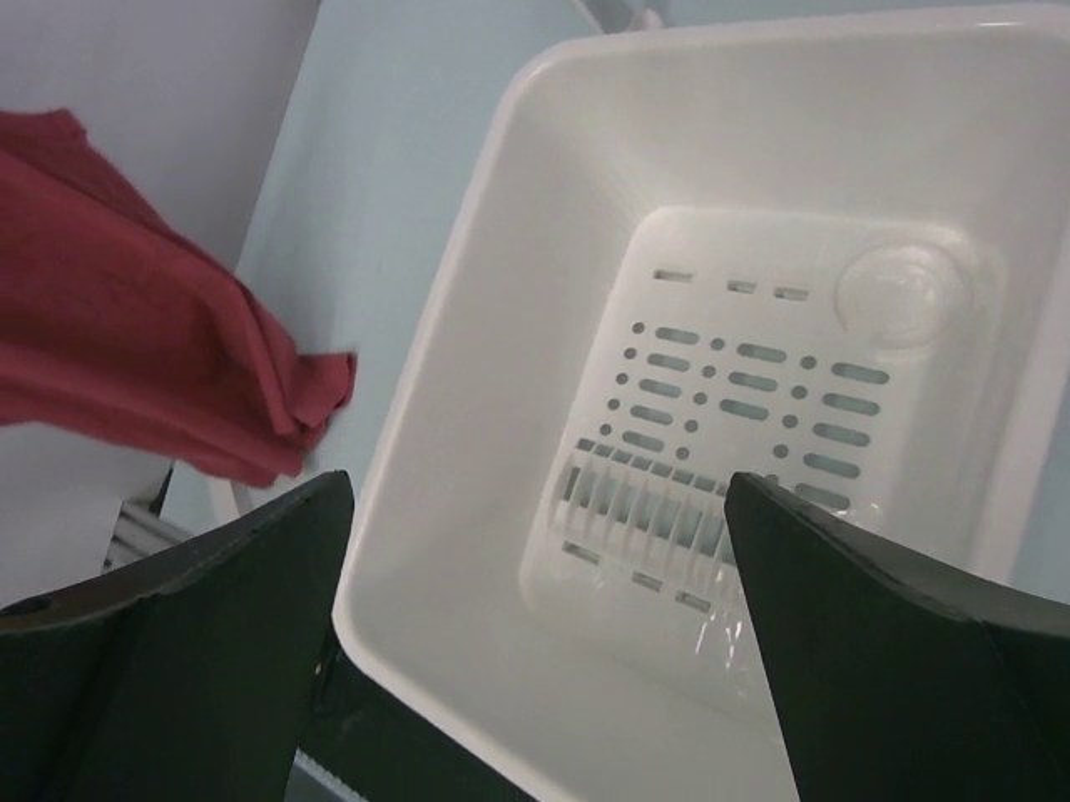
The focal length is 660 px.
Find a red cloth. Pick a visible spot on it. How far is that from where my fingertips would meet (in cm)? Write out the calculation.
Where the fingertips would meet: pixel (537, 478), depth ≈ 14.9 cm
Red cloth: pixel (136, 343), depth ≈ 53.0 cm
Forward = object depth − fingertip depth = 53.0 − 14.9 = 38.1 cm
Right of the fingertips ≈ -33.1 cm
Down from the fingertips ≈ -6.7 cm
Straight-line distance = √(forward² + right² + down²) = √(38.1² + (-33.1)² + (-6.7)²) = 50.9 cm
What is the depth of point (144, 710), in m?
0.07
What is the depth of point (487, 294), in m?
0.37
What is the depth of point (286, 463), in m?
0.60
